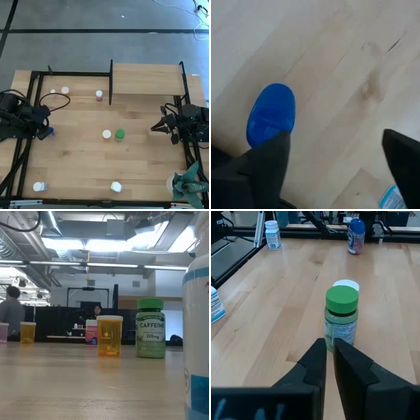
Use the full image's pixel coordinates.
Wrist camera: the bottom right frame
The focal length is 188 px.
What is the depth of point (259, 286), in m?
0.460
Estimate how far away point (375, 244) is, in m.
0.641
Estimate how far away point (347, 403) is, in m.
0.083
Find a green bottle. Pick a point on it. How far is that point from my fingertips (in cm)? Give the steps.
Where the fingertips would meet: pixel (332, 346), depth ≈ 10.9 cm
Green bottle: pixel (341, 321), depth ≈ 25.1 cm
Ahead = object depth − fingertip depth = 25.1 − 10.9 = 14.2 cm
Right of the fingertips ≈ 2.6 cm
Down from the fingertips ≈ -0.9 cm
Distance = √(ahead² + right² + down²) = √(14.2² + 2.6² + (-0.9)²) = 14.5 cm
